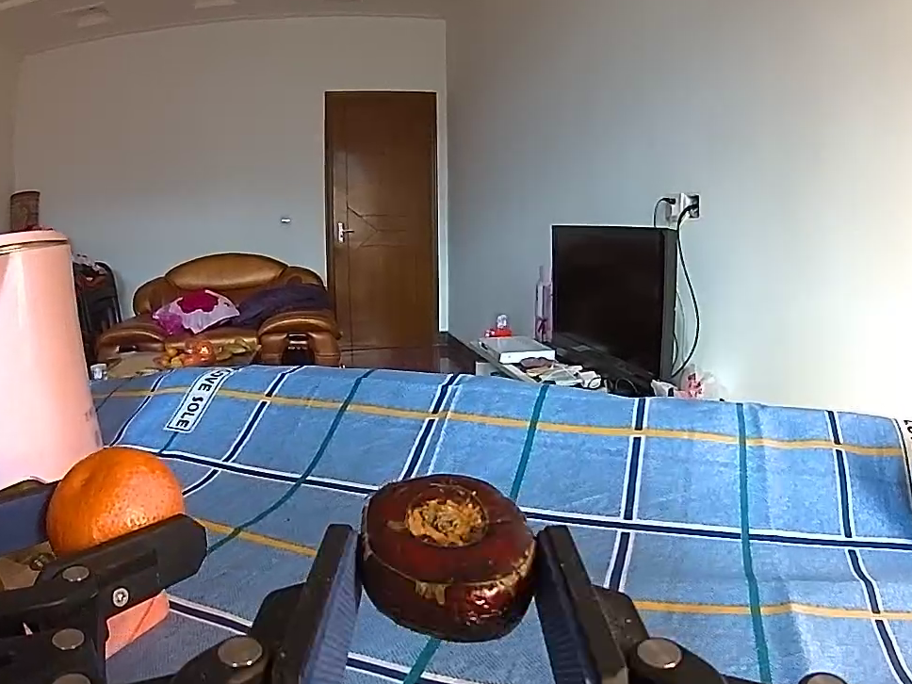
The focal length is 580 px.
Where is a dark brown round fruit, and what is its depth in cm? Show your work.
Position in the image: (448, 552)
Edge pixels: (360, 558), (533, 558)
Size in pixels = 533 - 360 = 173 px
Physical size: about 3.4 cm
Depth = focal length * physical size / size in pixels = 580 * 3.4 / 173 = 11.4 cm
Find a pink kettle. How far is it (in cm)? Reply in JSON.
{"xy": [20, 352], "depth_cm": 38.0}
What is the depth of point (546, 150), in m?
2.534
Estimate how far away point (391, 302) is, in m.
4.514
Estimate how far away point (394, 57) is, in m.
3.984
